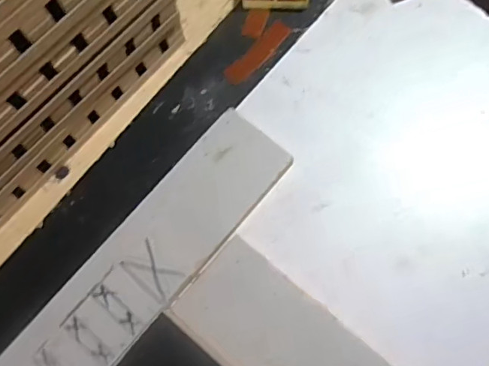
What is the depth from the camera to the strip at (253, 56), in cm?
47.2
